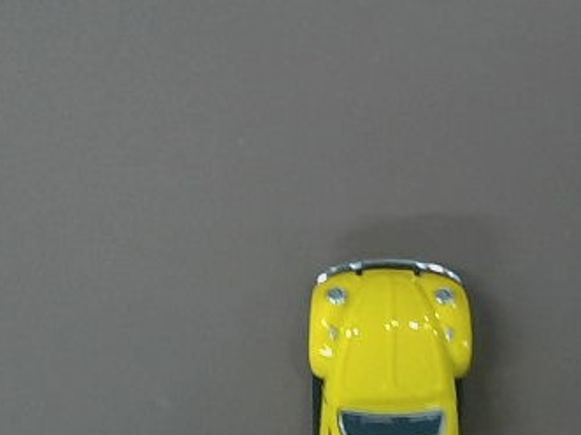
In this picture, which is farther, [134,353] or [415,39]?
[134,353]

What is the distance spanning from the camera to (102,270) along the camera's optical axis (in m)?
0.26

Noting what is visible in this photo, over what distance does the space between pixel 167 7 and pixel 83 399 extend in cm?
12.5

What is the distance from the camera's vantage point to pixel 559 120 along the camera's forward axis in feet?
0.79

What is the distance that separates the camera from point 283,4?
9.40 inches

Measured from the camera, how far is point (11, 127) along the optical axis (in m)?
0.25

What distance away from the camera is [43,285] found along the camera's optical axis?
0.26 meters

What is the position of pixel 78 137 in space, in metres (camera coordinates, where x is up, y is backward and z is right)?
(0.024, -0.249, -0.063)

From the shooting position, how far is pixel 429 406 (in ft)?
0.75

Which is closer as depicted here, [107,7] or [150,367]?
[107,7]

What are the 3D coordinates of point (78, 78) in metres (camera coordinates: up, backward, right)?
(0.041, -0.246, -0.062)

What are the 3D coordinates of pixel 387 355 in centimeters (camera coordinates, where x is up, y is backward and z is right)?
(-3.9, -23.0, 2.7)

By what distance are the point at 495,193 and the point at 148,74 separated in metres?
0.11

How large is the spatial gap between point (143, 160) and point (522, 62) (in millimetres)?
117

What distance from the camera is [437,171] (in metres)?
0.25

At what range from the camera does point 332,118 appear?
244mm

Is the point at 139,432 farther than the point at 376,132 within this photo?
Yes

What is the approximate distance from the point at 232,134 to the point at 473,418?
119mm

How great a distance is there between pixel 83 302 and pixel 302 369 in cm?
7.1

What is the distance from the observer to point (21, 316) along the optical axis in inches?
10.26
